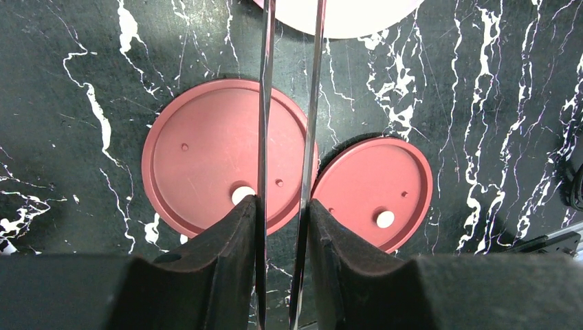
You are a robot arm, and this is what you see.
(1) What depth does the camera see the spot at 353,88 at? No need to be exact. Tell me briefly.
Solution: 27 cm or so.
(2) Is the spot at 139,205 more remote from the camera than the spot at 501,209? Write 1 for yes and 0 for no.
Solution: 0
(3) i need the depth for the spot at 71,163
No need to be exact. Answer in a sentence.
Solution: That's 22 cm.
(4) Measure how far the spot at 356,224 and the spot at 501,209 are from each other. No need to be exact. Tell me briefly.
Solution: 23 cm
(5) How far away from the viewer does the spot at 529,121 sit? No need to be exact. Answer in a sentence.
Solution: I'd estimate 35 cm.
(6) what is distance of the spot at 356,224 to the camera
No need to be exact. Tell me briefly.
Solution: Close to 32 cm.
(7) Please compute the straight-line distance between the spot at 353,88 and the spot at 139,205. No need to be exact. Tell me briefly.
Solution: approx 21 cm
